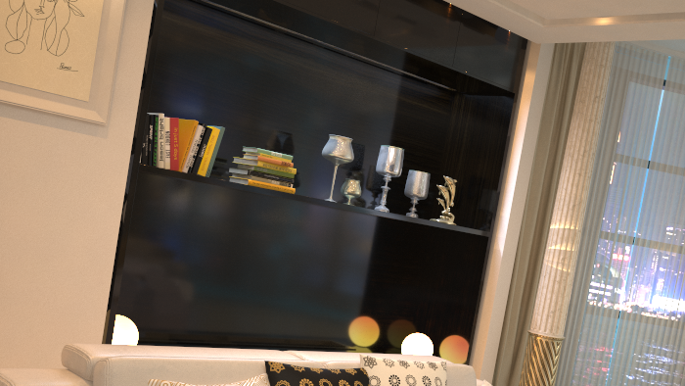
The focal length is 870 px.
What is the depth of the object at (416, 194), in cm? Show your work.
Edge pixels: (420, 170), (411, 217)
Physical span ≈ 30.8 cm
Apparent span = sqrt((420 - 411)^2 + (217 - 170)^2) = 48 px
Distance = focal length * physical span / apparent span = 870 * 30.8 / 48 = 558.2 cm
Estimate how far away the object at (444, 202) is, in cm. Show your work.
Edge pixels: (449, 176), (442, 222)
Physical span ≈ 29.3 cm
Apparent span = sqrt((449 - 442)^2 + (222 - 176)^2) = 47 px
Distance = focal length * physical span / apparent span = 870 * 29.3 / 47 = 542.4 cm
